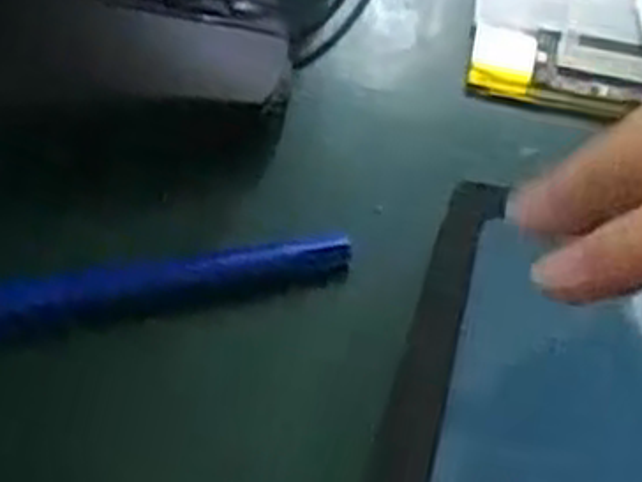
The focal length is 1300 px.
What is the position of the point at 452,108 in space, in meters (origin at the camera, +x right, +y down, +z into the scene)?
(0.037, -0.037, 0.361)

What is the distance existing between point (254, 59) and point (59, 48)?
5.1cm

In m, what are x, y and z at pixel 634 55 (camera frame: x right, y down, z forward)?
(0.088, -0.052, 0.361)

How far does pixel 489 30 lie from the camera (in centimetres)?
36.7

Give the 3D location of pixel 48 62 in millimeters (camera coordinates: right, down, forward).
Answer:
(-70, -46, 337)

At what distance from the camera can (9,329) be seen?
323 millimetres

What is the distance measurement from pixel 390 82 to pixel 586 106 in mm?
55

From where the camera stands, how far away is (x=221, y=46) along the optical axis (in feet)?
1.124

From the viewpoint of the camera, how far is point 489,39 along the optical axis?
0.366 meters

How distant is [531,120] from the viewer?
359 mm

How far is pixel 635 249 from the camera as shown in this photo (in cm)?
22.6

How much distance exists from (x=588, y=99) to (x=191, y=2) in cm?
11.2

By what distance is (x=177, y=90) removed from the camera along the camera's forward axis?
13.42 inches

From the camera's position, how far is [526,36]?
0.366 metres

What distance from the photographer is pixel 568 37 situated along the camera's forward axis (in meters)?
0.364
